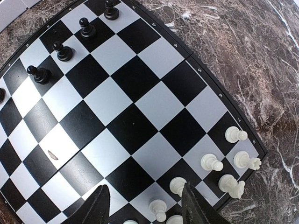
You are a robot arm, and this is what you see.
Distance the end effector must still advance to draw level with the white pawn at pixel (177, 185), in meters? approximately 0.025 meters
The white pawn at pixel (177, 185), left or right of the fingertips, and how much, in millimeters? 28 millimeters right
